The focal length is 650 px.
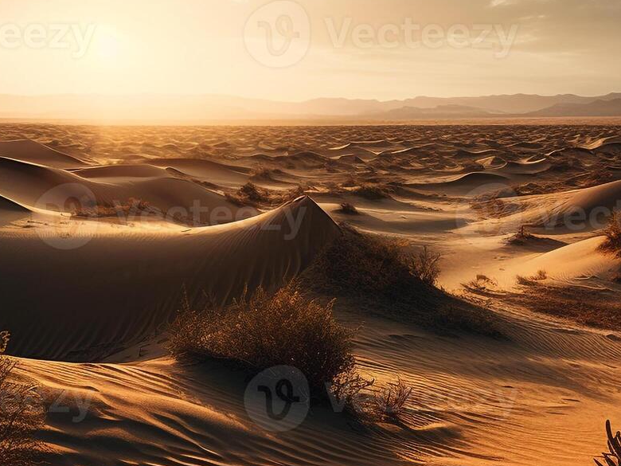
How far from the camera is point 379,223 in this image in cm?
2244

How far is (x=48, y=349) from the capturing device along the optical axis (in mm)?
10159

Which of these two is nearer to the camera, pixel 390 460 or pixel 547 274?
pixel 390 460

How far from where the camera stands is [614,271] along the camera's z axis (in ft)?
48.9

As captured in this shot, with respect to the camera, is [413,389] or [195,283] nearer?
[413,389]

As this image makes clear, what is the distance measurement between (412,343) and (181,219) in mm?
13888

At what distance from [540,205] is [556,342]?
17081 mm

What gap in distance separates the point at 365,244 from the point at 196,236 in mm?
3225

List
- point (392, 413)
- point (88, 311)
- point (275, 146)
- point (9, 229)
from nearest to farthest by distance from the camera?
1. point (392, 413)
2. point (88, 311)
3. point (9, 229)
4. point (275, 146)

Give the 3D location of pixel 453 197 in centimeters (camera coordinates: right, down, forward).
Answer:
(709, -176, 3128)

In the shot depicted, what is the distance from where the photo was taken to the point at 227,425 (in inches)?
219

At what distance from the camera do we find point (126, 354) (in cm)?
962

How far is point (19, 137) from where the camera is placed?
68825 millimetres

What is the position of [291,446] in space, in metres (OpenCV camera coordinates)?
(-0.13, 1.74, 5.38)

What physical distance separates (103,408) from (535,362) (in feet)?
20.8

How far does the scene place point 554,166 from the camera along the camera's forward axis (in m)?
38.9

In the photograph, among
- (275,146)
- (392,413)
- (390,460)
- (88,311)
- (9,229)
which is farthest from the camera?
(275,146)

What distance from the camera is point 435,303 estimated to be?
11.4 meters

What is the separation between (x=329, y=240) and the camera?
12680 millimetres

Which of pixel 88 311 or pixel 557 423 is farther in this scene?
pixel 88 311

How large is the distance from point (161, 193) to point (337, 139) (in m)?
56.7

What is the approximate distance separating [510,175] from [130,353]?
31.9 meters

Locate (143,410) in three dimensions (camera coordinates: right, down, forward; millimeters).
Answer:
(-1286, 1421, 5495)
